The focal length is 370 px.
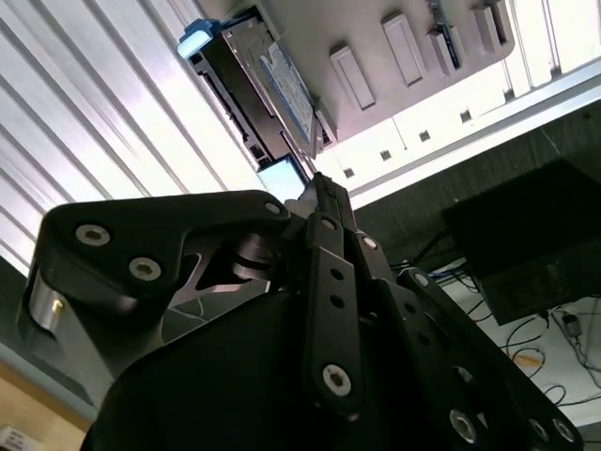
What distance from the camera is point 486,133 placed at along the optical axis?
344mm

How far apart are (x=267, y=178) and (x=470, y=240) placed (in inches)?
43.01

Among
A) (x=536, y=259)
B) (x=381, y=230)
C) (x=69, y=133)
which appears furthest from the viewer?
(x=381, y=230)

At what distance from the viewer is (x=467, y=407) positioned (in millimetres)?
70

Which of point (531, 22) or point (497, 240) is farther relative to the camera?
point (497, 240)

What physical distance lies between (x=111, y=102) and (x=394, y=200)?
1.047 meters

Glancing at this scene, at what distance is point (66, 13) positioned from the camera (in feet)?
0.998

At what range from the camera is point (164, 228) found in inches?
3.34

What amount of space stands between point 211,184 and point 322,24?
0.603ft

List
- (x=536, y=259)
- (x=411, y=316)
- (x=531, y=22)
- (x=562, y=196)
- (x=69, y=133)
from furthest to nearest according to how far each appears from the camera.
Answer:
(x=562, y=196) > (x=536, y=259) > (x=69, y=133) > (x=531, y=22) > (x=411, y=316)

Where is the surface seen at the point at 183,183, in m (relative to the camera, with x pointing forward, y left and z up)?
(0.384, 0.120, 0.041)

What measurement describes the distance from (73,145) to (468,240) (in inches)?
43.24

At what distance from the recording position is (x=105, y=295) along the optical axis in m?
0.068

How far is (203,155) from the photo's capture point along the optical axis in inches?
14.43

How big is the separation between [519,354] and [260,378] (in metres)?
1.728

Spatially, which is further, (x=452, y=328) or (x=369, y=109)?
(x=369, y=109)

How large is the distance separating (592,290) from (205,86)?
3.715 feet

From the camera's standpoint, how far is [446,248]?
1.350m

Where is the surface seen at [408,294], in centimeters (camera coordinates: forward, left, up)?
(10.0, -2.9, -1.9)

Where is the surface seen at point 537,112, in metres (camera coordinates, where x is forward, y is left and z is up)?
(0.331, -0.214, 0.100)

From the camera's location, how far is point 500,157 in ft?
3.854

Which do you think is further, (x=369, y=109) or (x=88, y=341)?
(x=369, y=109)

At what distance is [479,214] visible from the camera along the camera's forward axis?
1.213 m
